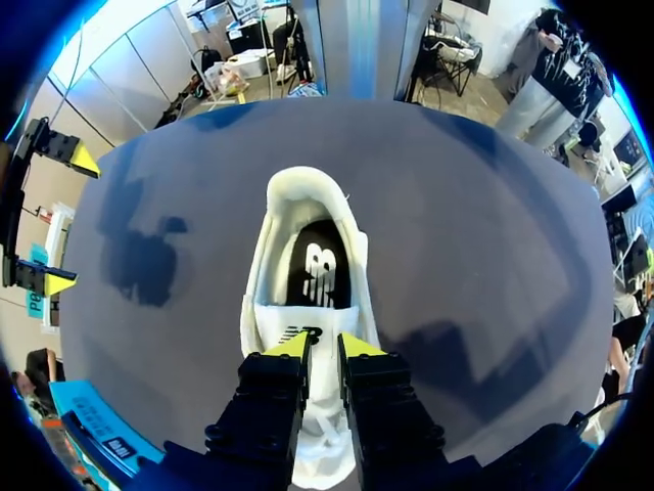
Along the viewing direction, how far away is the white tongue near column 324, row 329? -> Roughly 11.9 centimeters.
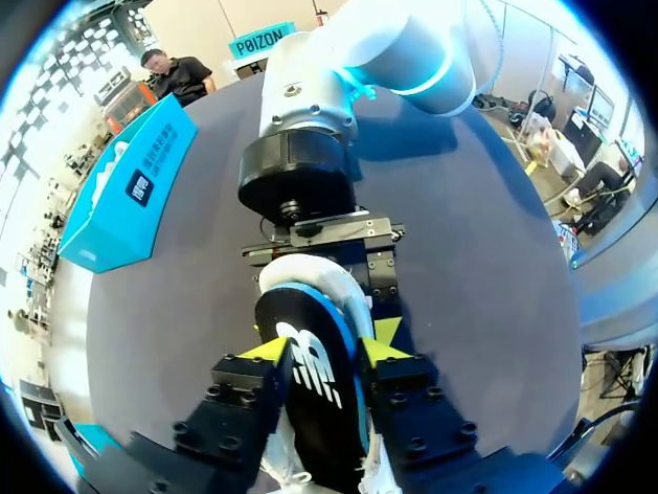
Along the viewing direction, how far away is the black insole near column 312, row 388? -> Roughly 9.7 centimeters.
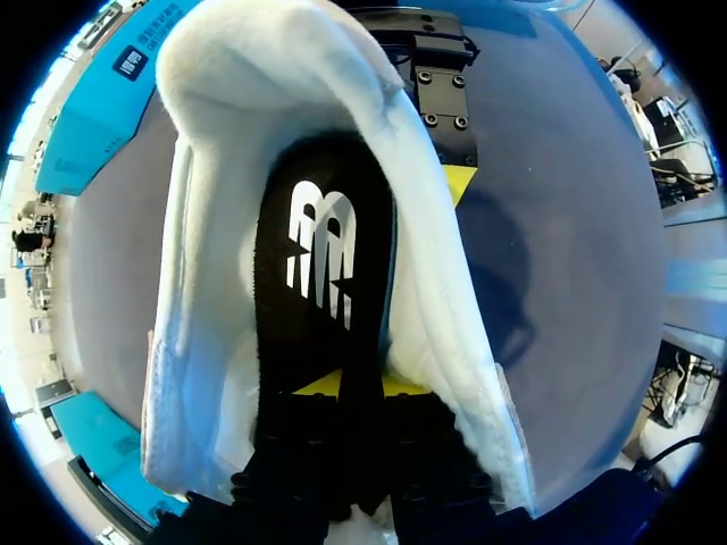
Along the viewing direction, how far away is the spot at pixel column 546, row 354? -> Roughly 12.0 centimeters.
